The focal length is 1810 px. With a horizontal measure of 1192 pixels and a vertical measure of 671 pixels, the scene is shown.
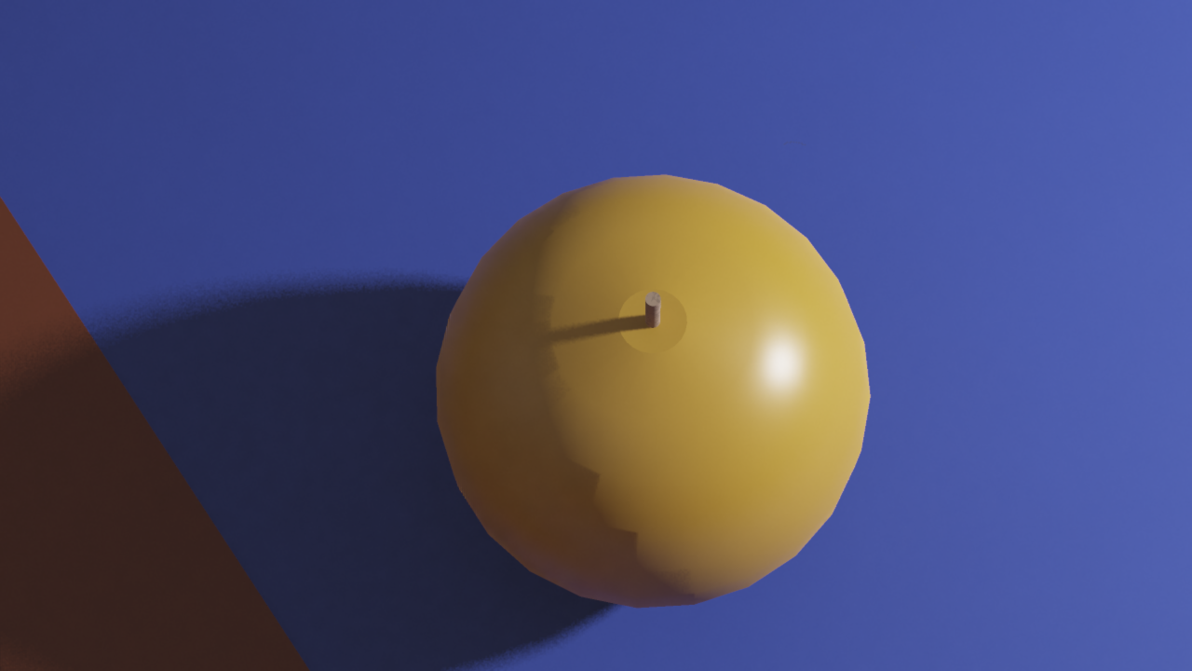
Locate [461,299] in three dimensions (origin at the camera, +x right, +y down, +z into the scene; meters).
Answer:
(-0.024, -0.007, 0.330)

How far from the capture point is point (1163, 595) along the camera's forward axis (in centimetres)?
36.2

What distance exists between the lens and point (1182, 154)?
39.5cm

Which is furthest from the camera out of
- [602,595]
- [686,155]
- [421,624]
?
[686,155]

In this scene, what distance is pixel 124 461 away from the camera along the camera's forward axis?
1.237 feet

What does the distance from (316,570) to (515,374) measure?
0.274 feet

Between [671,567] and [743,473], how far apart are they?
0.86 inches

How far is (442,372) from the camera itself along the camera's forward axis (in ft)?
1.080

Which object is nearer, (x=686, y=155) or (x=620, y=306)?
(x=620, y=306)

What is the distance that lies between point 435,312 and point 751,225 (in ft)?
0.300

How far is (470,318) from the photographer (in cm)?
32.2

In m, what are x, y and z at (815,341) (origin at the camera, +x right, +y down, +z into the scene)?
(0.038, 0.001, 0.314)

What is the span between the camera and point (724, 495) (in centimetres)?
30.6

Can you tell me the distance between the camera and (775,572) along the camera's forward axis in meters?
0.366

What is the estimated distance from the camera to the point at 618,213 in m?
0.319

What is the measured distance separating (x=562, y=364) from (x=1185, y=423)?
0.145 meters

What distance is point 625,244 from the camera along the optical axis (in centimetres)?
31.3

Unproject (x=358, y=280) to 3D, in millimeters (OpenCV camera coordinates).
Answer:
(-51, -12, 390)

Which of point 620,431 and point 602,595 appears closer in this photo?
point 620,431

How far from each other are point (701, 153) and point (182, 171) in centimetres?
11.5

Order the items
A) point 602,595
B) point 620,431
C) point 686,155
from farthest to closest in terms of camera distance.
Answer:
point 686,155, point 602,595, point 620,431

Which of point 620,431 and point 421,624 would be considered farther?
point 421,624

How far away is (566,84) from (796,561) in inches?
4.66
